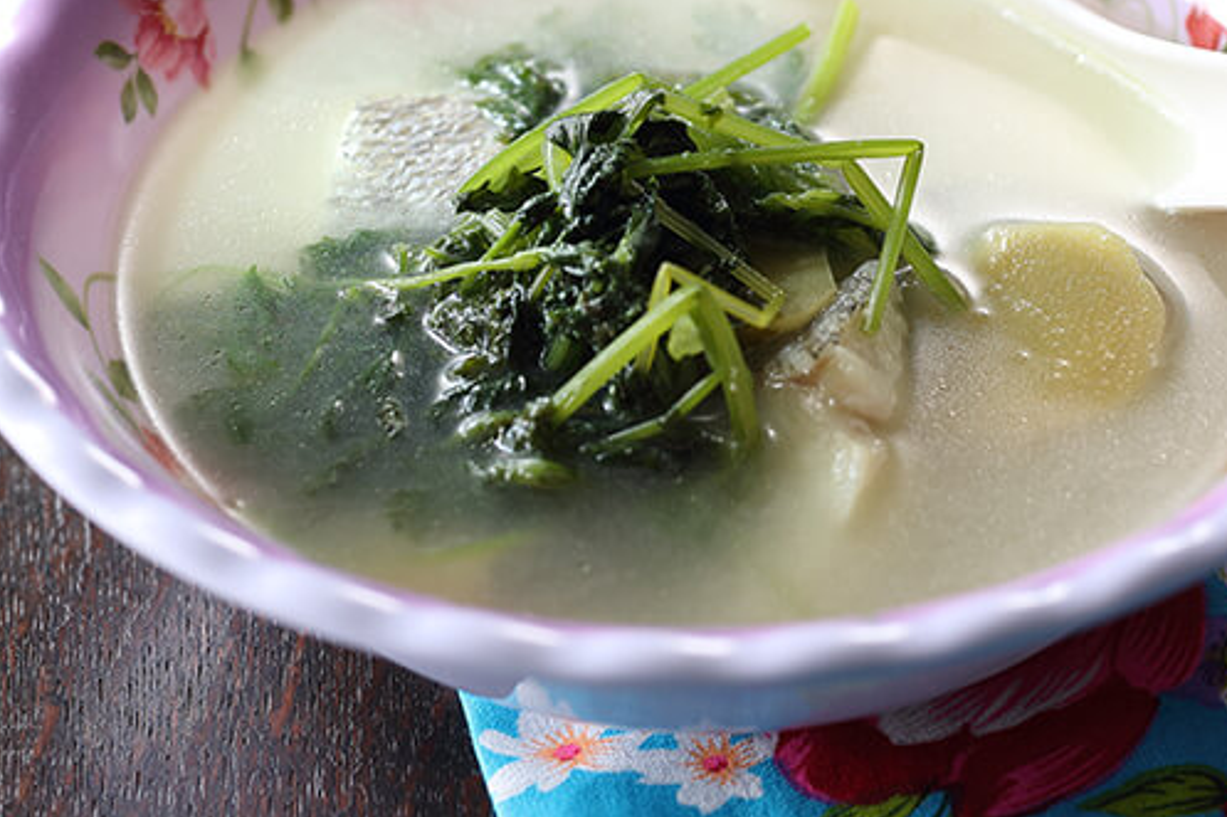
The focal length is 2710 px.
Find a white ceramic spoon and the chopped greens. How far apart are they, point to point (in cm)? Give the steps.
White ceramic spoon: pixel (1225, 90), depth: about 37.7 cm
Chopped greens: pixel (569, 285), depth: about 34.4 cm
Offset in the image plane: about 9.3 cm
Depth offset = 37.7 - 34.4 = 3.3 cm
Total distance = sqrt(offset in the image plane^2 + depth offset^2) = sqrt(9.3^2 + 3.3^2) = 9.9 cm
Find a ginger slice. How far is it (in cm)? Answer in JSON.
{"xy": [1075, 304], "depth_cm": 35.8}
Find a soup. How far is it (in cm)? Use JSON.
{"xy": [840, 349], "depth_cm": 34.4}
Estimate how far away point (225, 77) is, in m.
0.395
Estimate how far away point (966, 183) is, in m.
0.382
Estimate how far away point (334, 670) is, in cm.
35.2
